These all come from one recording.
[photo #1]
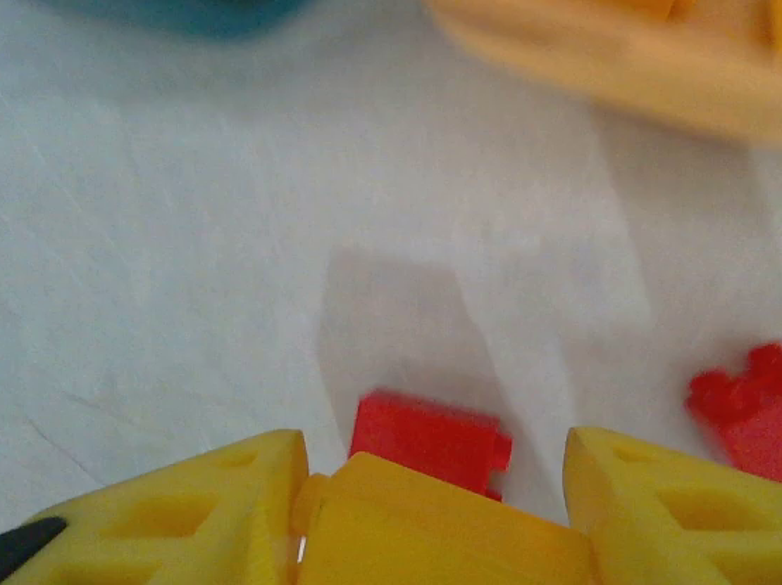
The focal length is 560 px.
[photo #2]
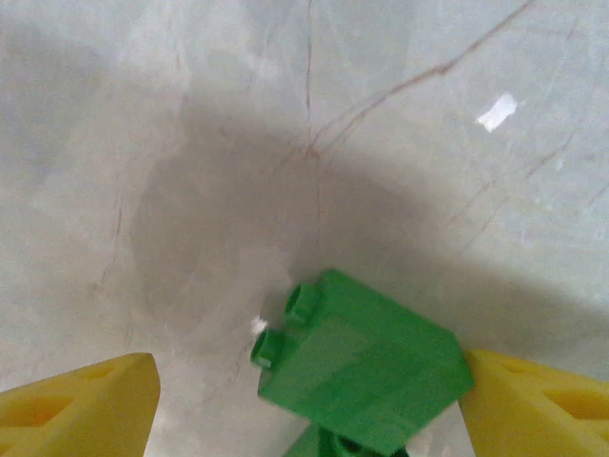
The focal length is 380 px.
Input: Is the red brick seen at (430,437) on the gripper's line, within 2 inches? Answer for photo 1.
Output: Yes
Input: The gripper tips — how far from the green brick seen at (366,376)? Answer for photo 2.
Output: 0.7 inches
